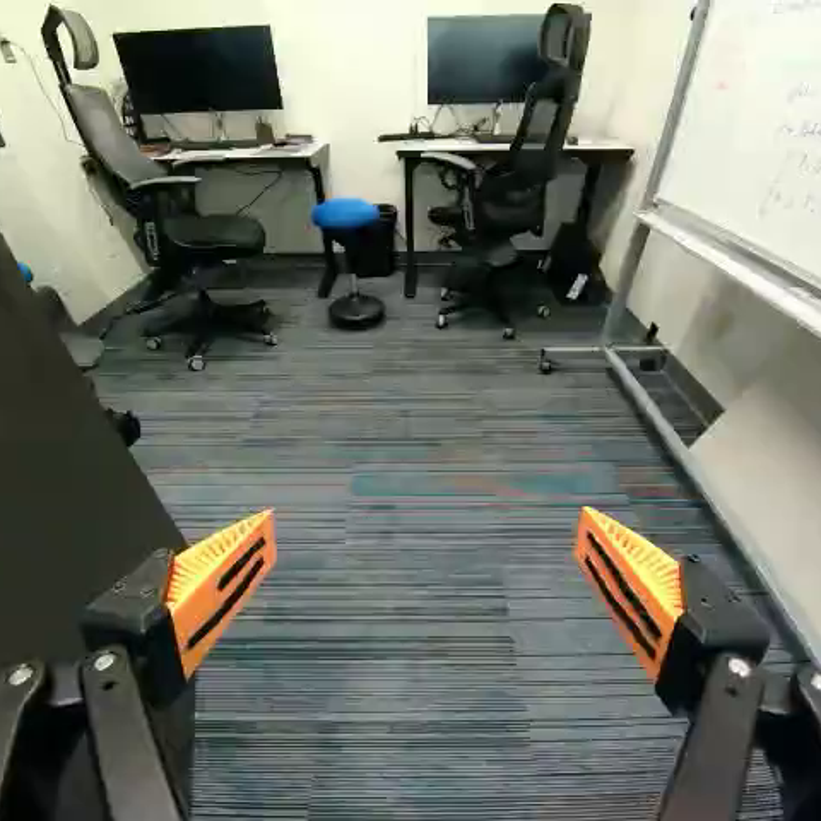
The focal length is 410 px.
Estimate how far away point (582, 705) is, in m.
0.87
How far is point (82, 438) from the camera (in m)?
0.68
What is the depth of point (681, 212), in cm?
127.4
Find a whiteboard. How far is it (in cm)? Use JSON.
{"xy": [808, 149], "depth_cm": 83.7}
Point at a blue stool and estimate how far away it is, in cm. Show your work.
Pixel: (344, 218)
Opposite edges: (344, 198), (351, 330)
Size in the image = sqrt((351 - 344)^2 + (330 - 198)^2) = 132 px
Physical size ≈ 61.5 cm
Distance from the camera = focal length * physical size / size in the image = 410 * 61.5 / 132 = 191.0 cm
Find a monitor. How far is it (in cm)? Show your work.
Pixel: (185, 69)
Opposite edges: (125, 74), (275, 67)
Size in the image = sqrt((275 - 125)^2 + (74 - 67)^2) = 150 px
Physical size ≈ 79.3 cm
Distance from the camera = focal length * physical size / size in the image = 410 * 79.3 / 150 = 216.8 cm
